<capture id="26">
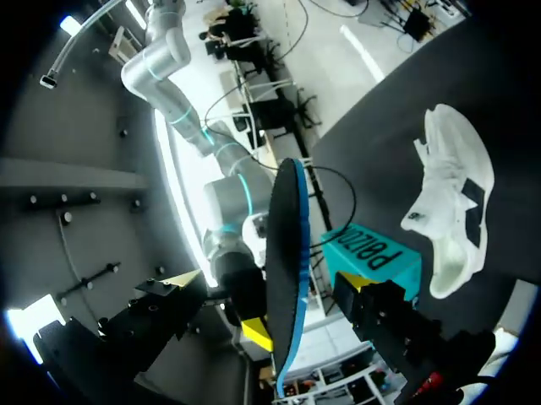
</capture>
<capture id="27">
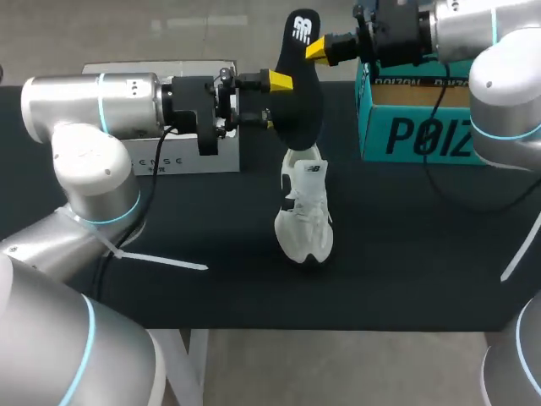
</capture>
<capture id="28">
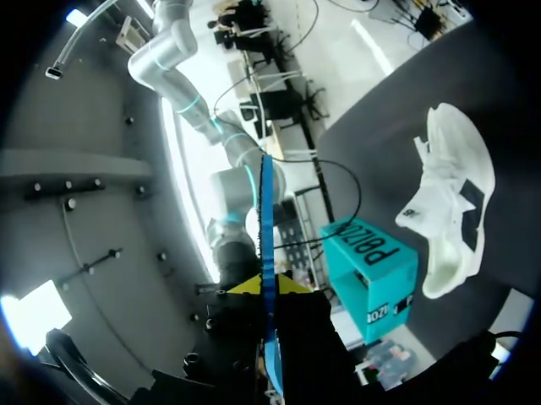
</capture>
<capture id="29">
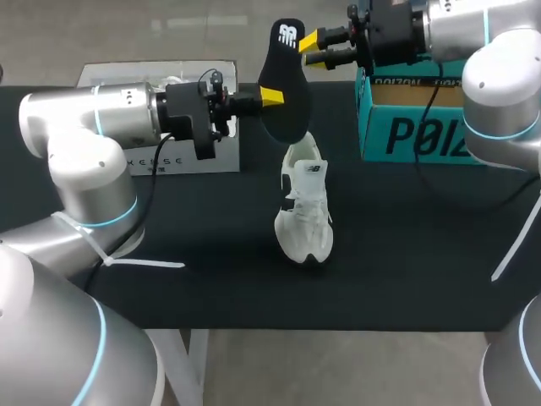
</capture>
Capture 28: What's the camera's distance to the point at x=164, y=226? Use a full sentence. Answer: The point at x=164, y=226 appears at a camera distance of 2.89 metres.
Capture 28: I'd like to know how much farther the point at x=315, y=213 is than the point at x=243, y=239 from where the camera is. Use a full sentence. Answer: Subtracting the depth of the point at x=243, y=239 from that of the point at x=315, y=213 gives 2.94 metres.
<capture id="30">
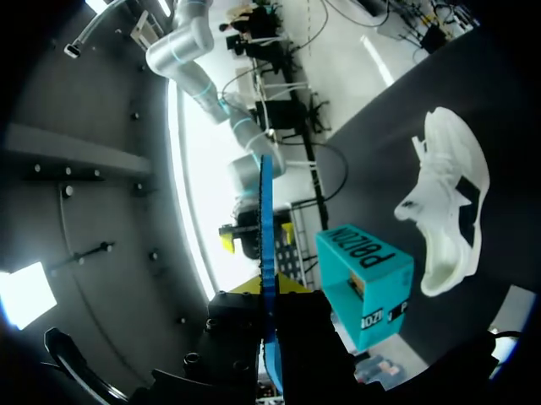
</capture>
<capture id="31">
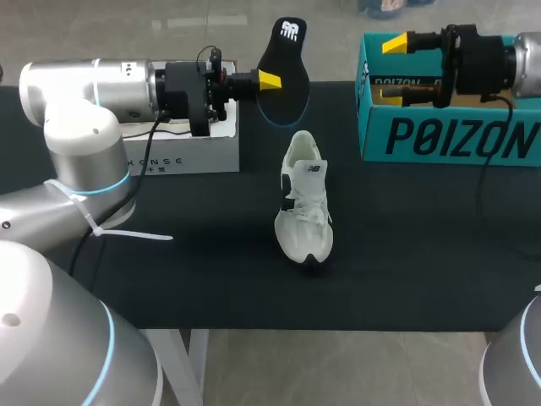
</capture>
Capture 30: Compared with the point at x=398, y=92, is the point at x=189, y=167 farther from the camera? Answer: yes
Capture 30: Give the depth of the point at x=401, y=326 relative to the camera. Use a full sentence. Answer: Judging by eye, the point at x=401, y=326 is 0.35 metres from the camera.
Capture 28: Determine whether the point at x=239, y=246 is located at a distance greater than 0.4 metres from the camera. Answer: no
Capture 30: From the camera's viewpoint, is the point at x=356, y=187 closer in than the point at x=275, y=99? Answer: yes
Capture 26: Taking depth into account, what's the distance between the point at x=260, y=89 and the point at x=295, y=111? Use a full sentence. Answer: Measured in 3D, the distance from the point at x=260, y=89 to the point at x=295, y=111 is 1.12 metres.
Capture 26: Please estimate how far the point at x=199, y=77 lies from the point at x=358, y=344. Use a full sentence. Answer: The distance separating the point at x=199, y=77 and the point at x=358, y=344 is roughly 5.81 metres.
